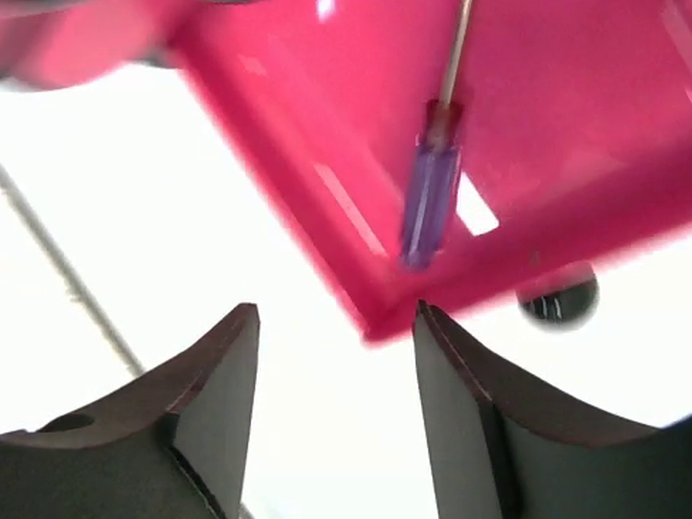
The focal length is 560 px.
i need the depth for the point at column 102, row 458
Answer in centimetres. No need to be exact. Spell it out. -> Five centimetres
Which is at a greater distance from the camera, the point at column 40, row 38 or the point at column 579, row 67? -> The point at column 579, row 67
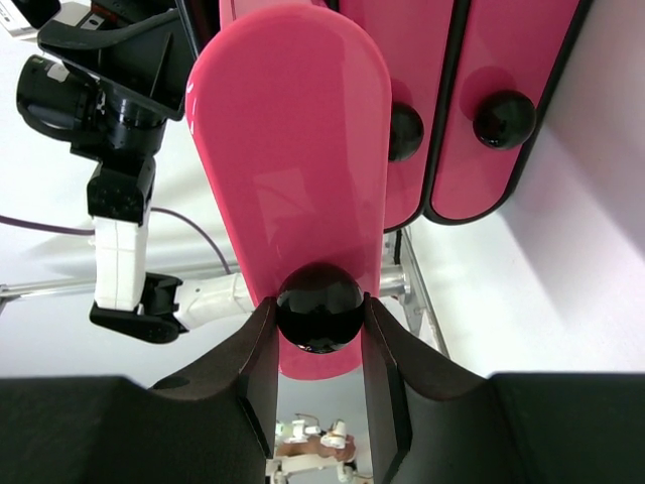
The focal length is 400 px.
i need the depth for the point at column 522, row 25
Answer in centimetres. No need to be exact. Spell it out. -> Eighteen centimetres
Which is at a greater distance from the camera, the point at column 258, row 467 or the point at column 36, row 91? -> The point at column 36, row 91
